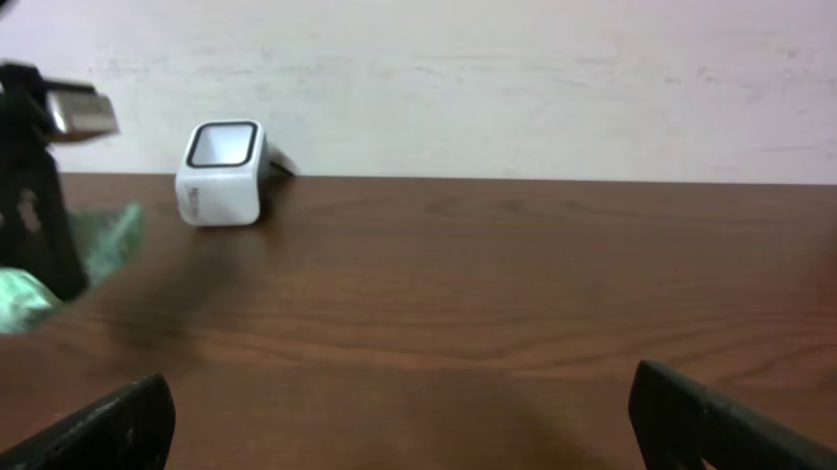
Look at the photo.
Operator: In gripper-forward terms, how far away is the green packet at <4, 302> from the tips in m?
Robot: approximately 0.120 metres
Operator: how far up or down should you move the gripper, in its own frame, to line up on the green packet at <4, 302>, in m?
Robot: 0.048 metres down
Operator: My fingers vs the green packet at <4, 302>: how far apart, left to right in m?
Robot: 0.198 metres left
